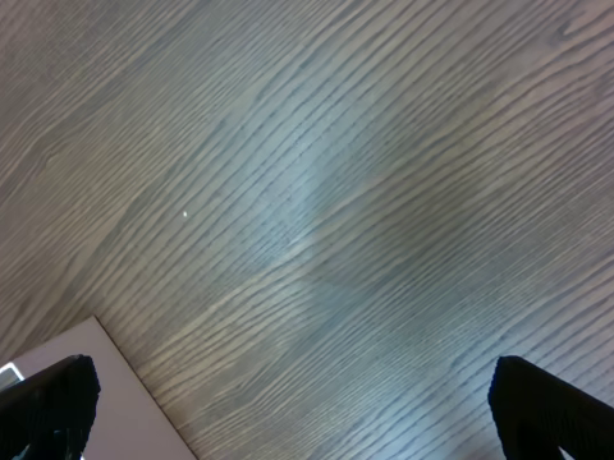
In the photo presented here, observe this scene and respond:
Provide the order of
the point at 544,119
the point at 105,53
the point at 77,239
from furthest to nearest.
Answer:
the point at 77,239 > the point at 105,53 > the point at 544,119

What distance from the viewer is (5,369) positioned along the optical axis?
288 mm

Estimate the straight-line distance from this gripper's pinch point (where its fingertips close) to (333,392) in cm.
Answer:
30.3

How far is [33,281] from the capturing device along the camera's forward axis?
39.1cm

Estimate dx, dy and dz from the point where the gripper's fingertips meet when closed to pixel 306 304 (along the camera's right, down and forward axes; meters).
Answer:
(0.003, 0.031, 0.272)

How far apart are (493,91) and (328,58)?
5.23 inches

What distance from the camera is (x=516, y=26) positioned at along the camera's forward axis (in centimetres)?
32.3

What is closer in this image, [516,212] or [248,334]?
[516,212]

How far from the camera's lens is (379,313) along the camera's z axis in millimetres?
362

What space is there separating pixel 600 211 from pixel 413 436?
24.4 centimetres

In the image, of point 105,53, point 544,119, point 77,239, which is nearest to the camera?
point 544,119

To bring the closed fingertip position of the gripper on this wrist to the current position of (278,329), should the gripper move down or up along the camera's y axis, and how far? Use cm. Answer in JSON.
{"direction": "down", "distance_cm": 5.4}

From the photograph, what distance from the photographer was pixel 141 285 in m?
0.380

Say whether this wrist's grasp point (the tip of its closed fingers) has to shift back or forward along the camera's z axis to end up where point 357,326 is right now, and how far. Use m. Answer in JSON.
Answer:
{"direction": "forward", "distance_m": 0.270}

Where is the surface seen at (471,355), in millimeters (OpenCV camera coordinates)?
(139, 107, 359)

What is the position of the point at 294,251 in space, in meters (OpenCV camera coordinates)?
(-0.011, 0.018, 0.362)

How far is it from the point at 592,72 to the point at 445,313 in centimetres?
21.8

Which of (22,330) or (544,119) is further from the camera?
(22,330)

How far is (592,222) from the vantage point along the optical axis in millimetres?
336

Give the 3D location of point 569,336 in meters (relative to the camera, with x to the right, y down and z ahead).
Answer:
(0.215, 0.088, 0.349)

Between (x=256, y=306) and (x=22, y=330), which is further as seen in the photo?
(x=22, y=330)

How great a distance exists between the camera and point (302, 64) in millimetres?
341

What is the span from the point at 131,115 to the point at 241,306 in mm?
196

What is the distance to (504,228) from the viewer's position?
34.3 cm

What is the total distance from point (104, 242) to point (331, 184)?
8.57 inches

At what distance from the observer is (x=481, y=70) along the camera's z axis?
32.9 cm

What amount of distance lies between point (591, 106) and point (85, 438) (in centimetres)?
38.3
